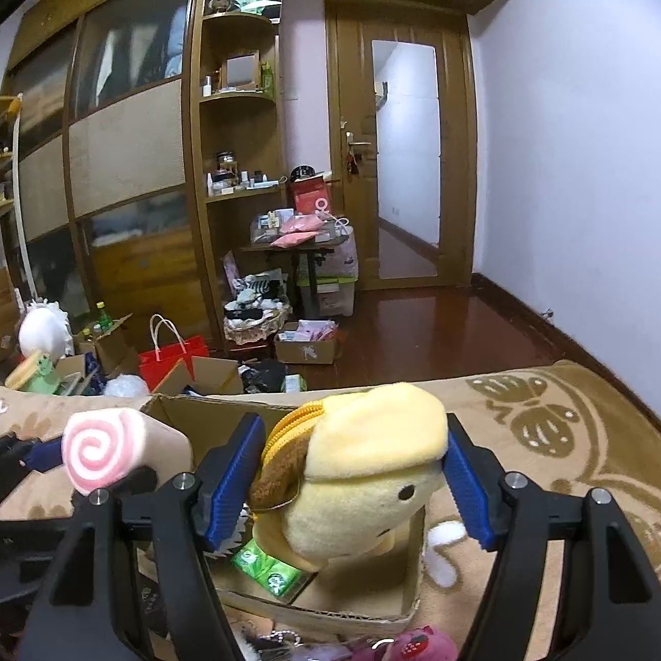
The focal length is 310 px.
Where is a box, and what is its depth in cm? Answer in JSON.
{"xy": [290, 351], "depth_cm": 123.1}
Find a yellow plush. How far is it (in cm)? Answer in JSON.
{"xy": [352, 466], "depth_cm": 8.8}
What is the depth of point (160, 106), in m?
0.833
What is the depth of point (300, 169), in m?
1.482
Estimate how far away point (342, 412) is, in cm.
9.8
